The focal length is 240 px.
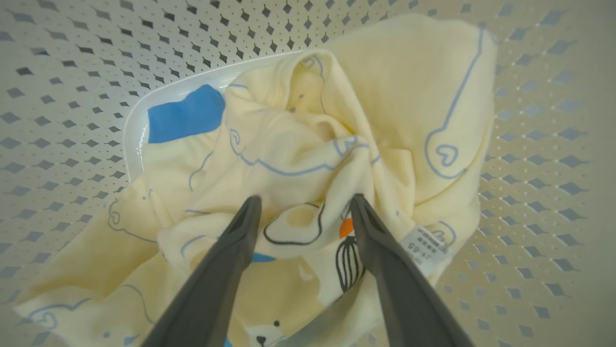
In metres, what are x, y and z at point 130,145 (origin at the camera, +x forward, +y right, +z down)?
(0.178, -0.135, -0.016)

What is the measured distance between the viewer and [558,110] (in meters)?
0.090

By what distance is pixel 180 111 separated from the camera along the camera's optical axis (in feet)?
0.584

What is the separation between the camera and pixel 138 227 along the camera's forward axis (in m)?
0.159

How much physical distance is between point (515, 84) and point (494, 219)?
0.230 ft

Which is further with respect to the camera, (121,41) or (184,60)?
(184,60)

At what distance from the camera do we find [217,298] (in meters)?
0.063

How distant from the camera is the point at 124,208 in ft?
0.536

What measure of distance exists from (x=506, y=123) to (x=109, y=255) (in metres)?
0.232

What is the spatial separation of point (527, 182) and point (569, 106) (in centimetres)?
3.7

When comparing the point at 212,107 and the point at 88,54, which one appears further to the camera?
the point at 212,107

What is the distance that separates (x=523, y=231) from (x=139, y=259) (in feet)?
0.730

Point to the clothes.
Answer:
(308, 145)

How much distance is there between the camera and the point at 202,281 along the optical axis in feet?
0.213

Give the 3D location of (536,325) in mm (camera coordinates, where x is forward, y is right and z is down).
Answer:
(105, 110, 76)

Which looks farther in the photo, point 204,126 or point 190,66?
point 204,126

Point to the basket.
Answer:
[72, 72]

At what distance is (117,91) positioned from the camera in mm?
149

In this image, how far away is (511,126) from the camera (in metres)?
0.109
